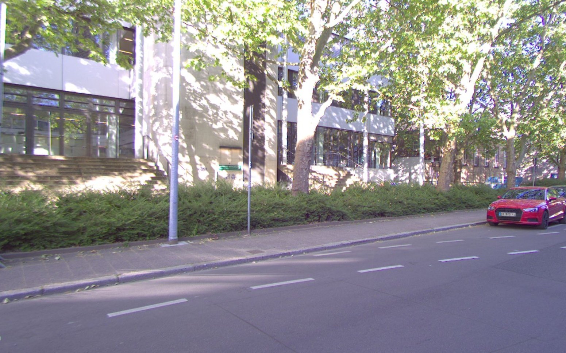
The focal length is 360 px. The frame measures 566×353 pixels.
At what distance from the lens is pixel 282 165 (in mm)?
21024

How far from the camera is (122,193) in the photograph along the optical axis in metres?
9.28

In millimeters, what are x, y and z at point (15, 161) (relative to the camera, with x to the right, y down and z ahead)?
(-9411, -503, 13216)

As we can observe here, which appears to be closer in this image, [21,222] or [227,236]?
[21,222]

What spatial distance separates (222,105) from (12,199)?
11.0 metres

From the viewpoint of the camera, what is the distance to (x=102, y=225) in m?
7.51

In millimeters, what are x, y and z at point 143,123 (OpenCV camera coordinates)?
(-6756, -2465, 17900)

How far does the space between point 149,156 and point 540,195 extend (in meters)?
16.2

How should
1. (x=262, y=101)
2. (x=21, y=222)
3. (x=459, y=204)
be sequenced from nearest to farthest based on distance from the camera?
(x=21, y=222) → (x=459, y=204) → (x=262, y=101)

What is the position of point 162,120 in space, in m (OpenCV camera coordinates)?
(-5.46, -2.49, 16.80)

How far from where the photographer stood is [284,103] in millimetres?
21509

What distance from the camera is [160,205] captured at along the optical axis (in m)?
8.72

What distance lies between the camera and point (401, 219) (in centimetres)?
1294

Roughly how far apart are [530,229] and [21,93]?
23.6 meters

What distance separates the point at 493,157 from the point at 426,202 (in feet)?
154

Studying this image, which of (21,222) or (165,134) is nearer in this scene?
(21,222)

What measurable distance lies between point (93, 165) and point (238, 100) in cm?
726

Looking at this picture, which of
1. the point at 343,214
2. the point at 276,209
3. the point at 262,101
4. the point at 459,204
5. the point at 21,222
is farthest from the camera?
the point at 262,101

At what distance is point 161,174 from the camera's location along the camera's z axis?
51.3ft

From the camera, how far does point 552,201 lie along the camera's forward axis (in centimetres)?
1202

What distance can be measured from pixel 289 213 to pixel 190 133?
8437 millimetres

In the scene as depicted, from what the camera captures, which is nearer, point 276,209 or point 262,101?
point 276,209

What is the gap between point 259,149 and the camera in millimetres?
19318
